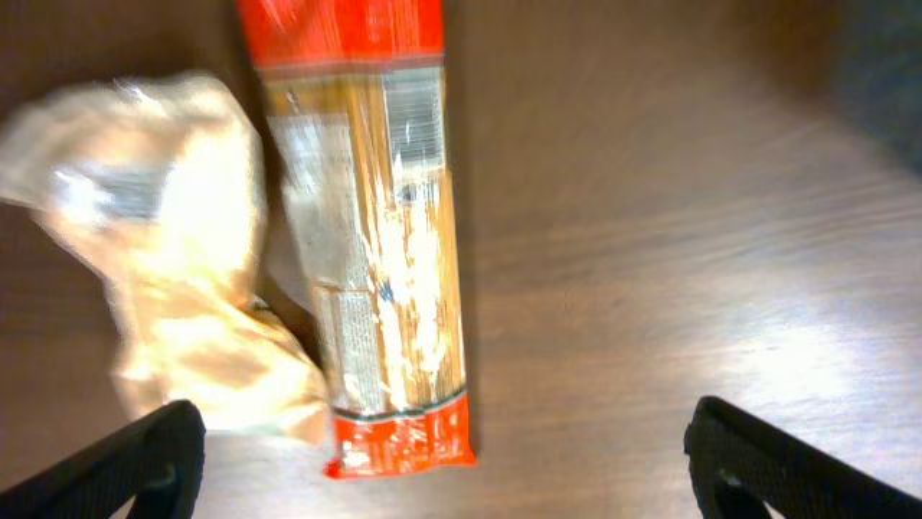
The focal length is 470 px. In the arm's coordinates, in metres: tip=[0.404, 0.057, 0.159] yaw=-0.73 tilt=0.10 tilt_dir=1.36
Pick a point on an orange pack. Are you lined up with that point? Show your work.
Orange pack: at (347, 52)
Spot straight below the gripper: (478, 212)
Offset right in the picture ≈ -0.055 m
Offset up in the picture ≈ 0.076 m
Picture right, in the arm's axes = (cos(yaw), sin(yaw)) = (cos(-0.73), sin(-0.73)) = (0.745, -0.667)
Picture up, in the arm's axes = (-sin(yaw), cos(yaw)) = (0.667, 0.745)
Move = offset right × picture right + offset up × picture up = -0.055 × (0.745, -0.667) + 0.076 × (0.667, 0.745) = (0.010, 0.093) m
Target = tip + move = (0.404, 0.057) + (0.010, 0.093) = (0.414, 0.150) m
Length of the move = √(0.010² + 0.093²) = 0.094 m
Lined up (within 0.02 m)? 0.094 ≥ 0.02, so no
